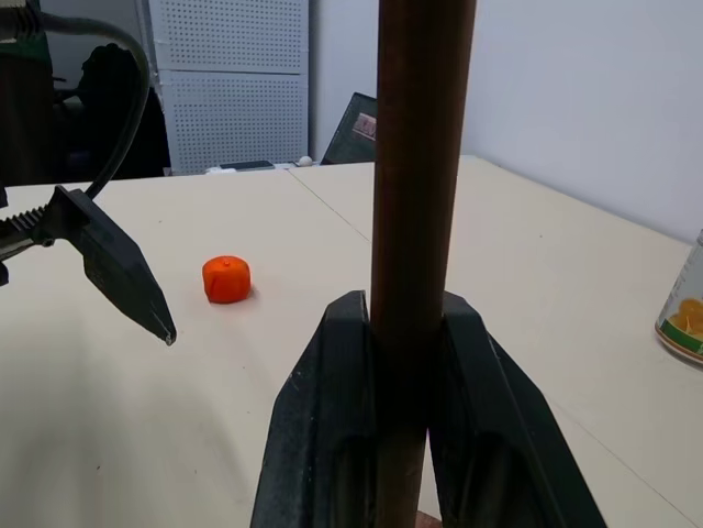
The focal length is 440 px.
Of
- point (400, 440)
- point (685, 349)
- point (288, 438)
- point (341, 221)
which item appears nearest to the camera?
point (288, 438)

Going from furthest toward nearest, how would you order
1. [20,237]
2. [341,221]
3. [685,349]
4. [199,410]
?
[341,221], [685,349], [199,410], [20,237]

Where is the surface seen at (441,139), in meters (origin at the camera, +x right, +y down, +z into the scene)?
(0.014, -0.018, 0.064)

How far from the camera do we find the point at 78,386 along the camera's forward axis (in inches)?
10.75

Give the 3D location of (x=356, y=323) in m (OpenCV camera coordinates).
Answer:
(0.002, 0.011, 0.077)

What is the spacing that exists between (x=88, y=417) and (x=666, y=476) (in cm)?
33.5

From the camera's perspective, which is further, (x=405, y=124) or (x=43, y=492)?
(x=43, y=492)

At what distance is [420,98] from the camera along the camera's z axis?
0.202 ft

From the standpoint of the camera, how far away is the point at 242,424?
25.7 centimetres

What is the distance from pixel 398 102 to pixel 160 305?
124 millimetres

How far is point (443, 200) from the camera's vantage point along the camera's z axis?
2.62 inches

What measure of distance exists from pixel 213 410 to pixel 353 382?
0.228m

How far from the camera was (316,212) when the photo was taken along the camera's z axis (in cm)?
56.9

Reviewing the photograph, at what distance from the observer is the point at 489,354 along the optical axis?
0.225 feet

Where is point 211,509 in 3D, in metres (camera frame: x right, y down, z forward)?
(-0.066, 0.121, 0.211)

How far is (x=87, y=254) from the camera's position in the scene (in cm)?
16.6

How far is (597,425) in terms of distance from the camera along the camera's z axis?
0.901ft

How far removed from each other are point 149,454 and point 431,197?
0.779 feet

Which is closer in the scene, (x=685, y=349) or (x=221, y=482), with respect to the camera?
(x=221, y=482)

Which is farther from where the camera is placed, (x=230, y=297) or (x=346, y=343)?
(x=230, y=297)

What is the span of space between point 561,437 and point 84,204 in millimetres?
200

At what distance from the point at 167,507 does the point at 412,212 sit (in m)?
0.216

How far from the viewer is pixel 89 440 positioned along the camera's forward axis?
24.0 cm
